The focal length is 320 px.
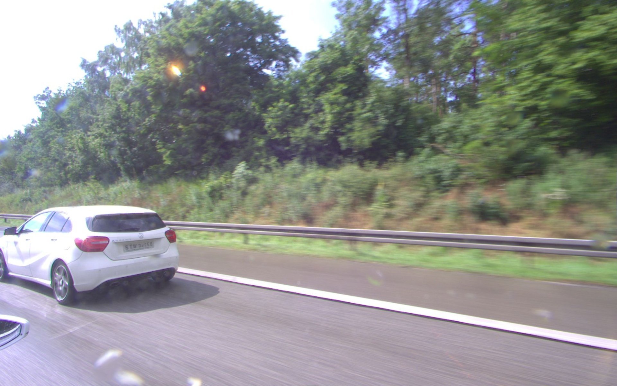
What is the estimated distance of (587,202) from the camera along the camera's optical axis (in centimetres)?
918

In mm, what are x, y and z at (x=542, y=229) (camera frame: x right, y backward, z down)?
(6727, -9065, 841)

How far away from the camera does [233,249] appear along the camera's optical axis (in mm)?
10062

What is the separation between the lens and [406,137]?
15149mm

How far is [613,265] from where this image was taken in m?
7.38

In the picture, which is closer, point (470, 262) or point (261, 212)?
point (470, 262)

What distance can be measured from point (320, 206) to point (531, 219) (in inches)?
287

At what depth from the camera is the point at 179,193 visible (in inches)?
774

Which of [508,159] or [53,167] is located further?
[53,167]

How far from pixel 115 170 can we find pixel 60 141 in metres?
8.72

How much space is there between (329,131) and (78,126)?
32.7m

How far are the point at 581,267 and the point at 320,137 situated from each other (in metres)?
13.1

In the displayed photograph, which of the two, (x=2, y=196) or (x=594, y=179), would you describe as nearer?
(x=594, y=179)

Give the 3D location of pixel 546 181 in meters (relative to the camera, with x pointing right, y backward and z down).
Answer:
(7.48, -9.96, -0.52)

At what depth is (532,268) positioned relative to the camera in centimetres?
664

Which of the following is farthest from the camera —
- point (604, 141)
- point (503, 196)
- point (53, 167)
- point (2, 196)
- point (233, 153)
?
point (2, 196)

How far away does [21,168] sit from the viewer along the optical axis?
43247 mm

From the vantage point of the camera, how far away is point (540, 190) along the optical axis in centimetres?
986

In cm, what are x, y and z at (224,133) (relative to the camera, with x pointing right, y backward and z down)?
(-541, -2027, -403)

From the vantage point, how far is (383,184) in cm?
1291

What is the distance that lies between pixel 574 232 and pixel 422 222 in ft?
13.3

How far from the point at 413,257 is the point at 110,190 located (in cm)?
2523

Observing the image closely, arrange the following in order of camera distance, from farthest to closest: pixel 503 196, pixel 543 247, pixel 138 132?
1. pixel 138 132
2. pixel 503 196
3. pixel 543 247
